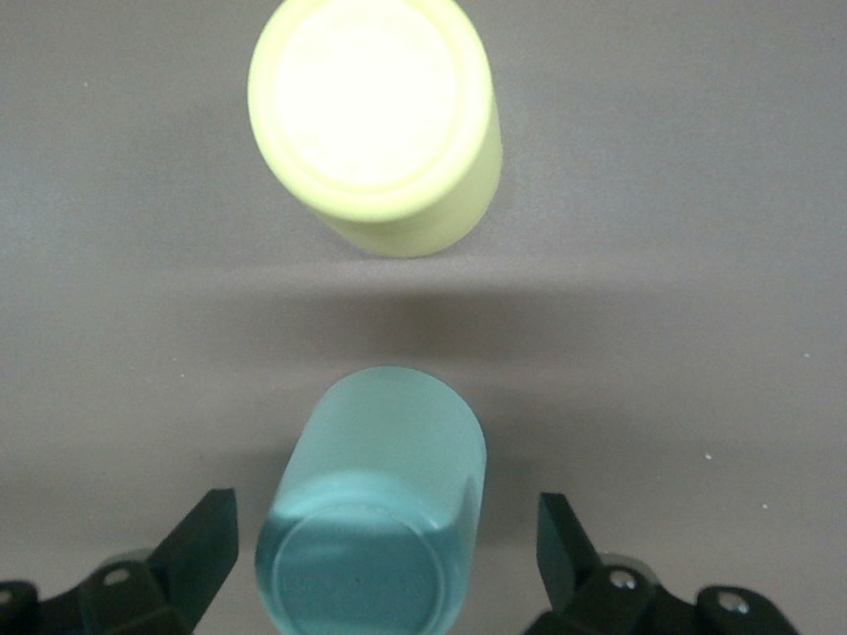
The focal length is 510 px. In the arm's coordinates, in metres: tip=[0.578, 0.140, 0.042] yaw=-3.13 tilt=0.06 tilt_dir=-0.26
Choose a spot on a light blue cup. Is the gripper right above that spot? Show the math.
Light blue cup: pixel (368, 536)
Going straight down, the gripper lands at: (393, 505)
Error right in the image ≈ -0.002 m
Error up in the image ≈ 0.010 m (as if seen from straight overhead; perspective puts the point's pixel below the landing spot)
Image right, in the arm's axes = (cos(yaw), sin(yaw)) = (cos(-3.13), sin(-3.13)) = (-1.000, -0.012)
Image up, in the arm's axes = (-sin(yaw), cos(yaw)) = (0.012, -1.000)
Move = error right × image right + error up × image up = -0.002 × (-1.000, -0.012) + 0.010 × (0.012, -1.000) = (0.002, -0.010) m
Goal = tip + move = (0.578, 0.140) + (0.002, -0.010) = (0.580, 0.130) m
Length of the move = √(0.002² + (-0.010)²) = 0.010 m
Lined up (within 0.02 m)? 0.010 < 0.02, so yes
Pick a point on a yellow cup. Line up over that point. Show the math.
Yellow cup: pixel (375, 119)
Going straight down, the gripper lands at: (393, 505)
Error right in the image ≈ 0.002 m
Error up in the image ≈ 0.108 m
Image right, in the arm's axes = (cos(yaw), sin(yaw)) = (cos(-3.13), sin(-3.13)) = (-1.000, -0.012)
Image up, in the arm's axes = (-sin(yaw), cos(yaw)) = (0.012, -1.000)
Move = error right × image right + error up × image up = 0.002 × (-1.000, -0.012) + 0.108 × (0.012, -1.000) = (-0.001, -0.108) m
Goal = tip + move = (0.578, 0.140) + (-0.001, -0.108) = (0.577, 0.032) m
Length of the move = √((-0.001)² + (-0.108)²) = 0.108 m
Lined up before moving (within 0.02 m)? 0.108 ≥ 0.02, so no
